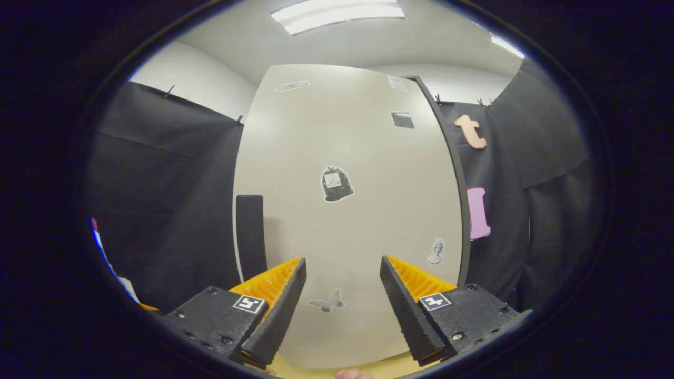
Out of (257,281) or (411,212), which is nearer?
(257,281)

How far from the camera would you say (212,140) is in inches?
31.71

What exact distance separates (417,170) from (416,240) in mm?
121

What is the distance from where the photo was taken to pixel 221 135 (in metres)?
0.864

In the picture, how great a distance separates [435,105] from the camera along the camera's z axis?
11.18 inches

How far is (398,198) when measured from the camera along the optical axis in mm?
227

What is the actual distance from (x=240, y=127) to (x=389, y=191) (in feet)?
4.089

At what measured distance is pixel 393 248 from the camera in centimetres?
21.2

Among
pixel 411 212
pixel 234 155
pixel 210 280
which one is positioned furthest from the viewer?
pixel 234 155

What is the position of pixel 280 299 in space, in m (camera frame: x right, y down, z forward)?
(-0.035, 0.073, 0.079)

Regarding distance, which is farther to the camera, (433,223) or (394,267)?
(433,223)

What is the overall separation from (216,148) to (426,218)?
3.780 ft

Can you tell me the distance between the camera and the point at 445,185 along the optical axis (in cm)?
24.2

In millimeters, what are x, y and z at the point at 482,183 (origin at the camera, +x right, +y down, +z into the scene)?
(745, -59, 640)

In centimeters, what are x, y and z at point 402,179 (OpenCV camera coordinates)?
(9.4, -2.3, 23.4)

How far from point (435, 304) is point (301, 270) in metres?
0.115

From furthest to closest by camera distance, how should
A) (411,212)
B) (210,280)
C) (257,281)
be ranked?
(210,280) → (411,212) → (257,281)

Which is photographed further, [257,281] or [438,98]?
[438,98]

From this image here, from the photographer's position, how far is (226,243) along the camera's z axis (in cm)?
80.1

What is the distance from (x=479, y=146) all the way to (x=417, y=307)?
1045 millimetres

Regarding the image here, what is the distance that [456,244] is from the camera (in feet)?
0.735

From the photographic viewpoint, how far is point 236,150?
97.7 cm

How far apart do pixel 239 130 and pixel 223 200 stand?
58.9 centimetres
